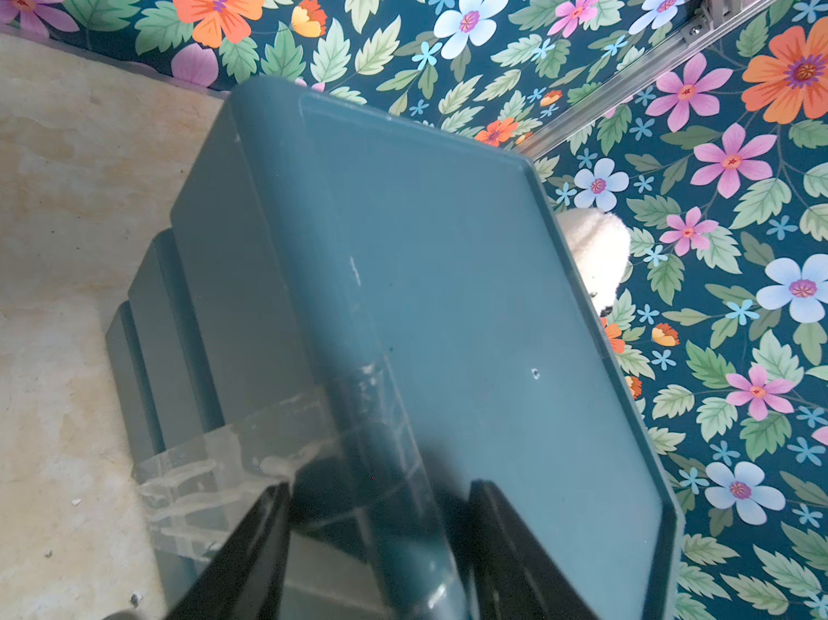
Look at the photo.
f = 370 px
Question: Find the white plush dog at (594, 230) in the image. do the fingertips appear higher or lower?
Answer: Lower

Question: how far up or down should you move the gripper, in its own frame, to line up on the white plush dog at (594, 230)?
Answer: 3.8 centimeters down

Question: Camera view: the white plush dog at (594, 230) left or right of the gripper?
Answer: right

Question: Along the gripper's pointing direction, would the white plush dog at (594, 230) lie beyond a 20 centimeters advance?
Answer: Yes

